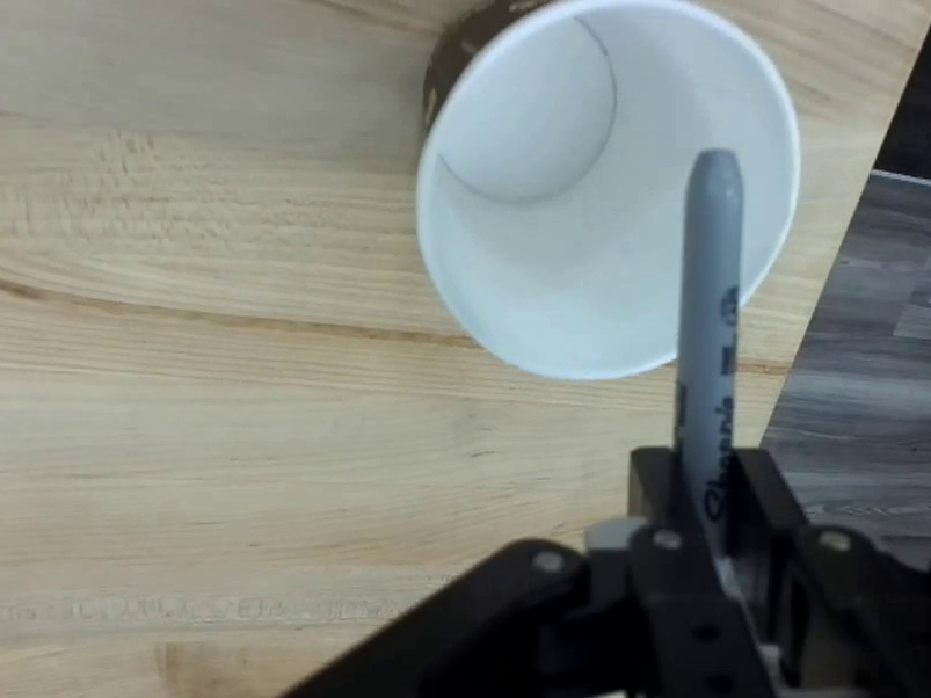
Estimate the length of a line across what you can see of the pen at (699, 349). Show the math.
Physical size ≈ 1.0 cm
Opposite edges: (678, 349), (735, 351)
Apparent size = √((735 − 678)² + (351 − 349)²) = 57 px
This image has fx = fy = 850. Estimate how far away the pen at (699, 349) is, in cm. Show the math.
Distance from the camera = focal length × physical size ÷ apparent size = 850 × 1.0 ÷ 57 = 14.9 cm
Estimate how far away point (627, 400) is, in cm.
35.4
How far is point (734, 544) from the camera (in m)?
0.163
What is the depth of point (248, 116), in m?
0.261
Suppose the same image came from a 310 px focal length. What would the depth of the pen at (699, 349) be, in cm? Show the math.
Distance from the camera = focal length × physical size ÷ apparent size = 310 × 1.0 ÷ 57 = 5.4 cm
